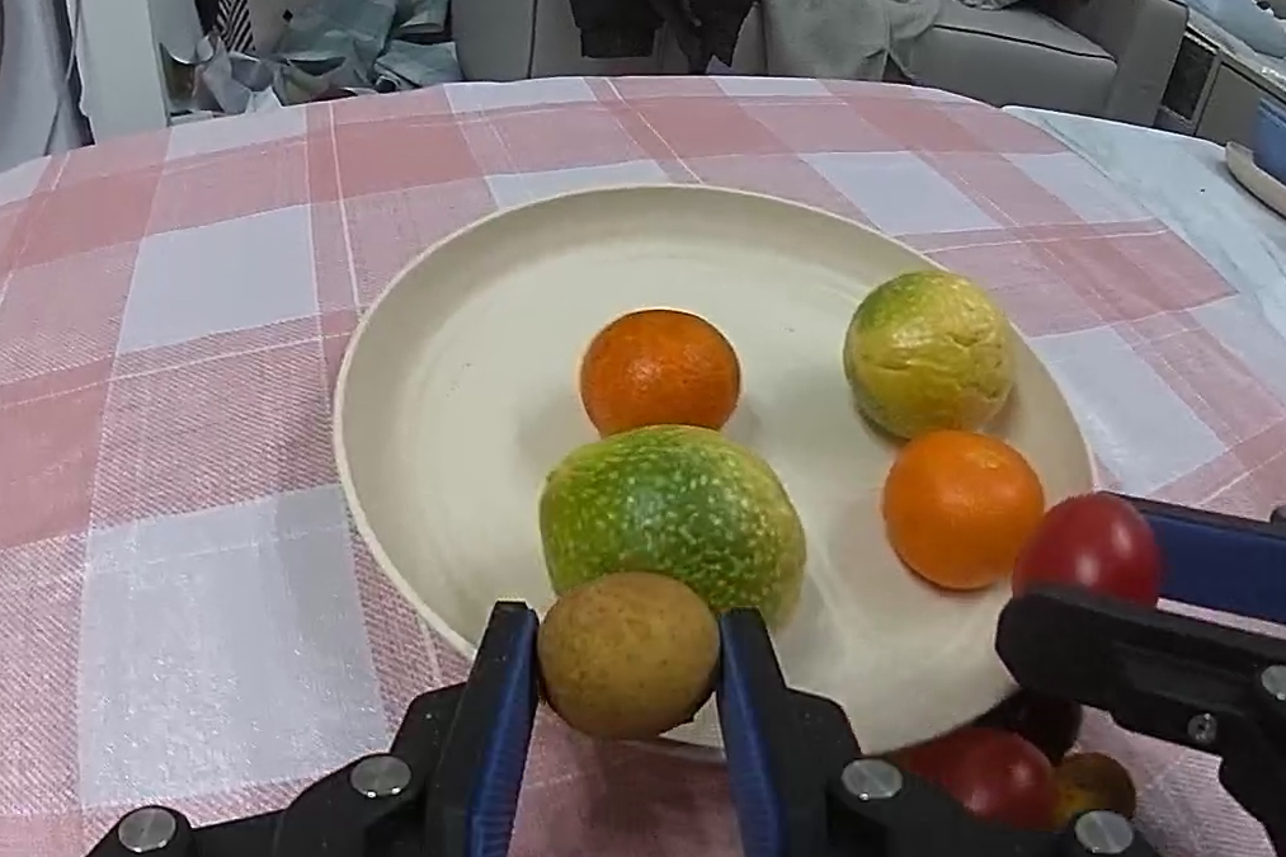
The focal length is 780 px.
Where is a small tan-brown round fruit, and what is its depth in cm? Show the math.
Pixel: (630, 648)
Endpoints: (538, 655), (717, 655)
Size in the image = 717 - 538 = 179 px
Actual size ≈ 2.6 cm
Distance from the camera = focal length × actual size / size in the image = 780 × 2.6 / 179 = 11.3 cm
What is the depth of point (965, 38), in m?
1.031
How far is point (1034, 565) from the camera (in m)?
0.116
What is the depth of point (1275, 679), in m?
0.076
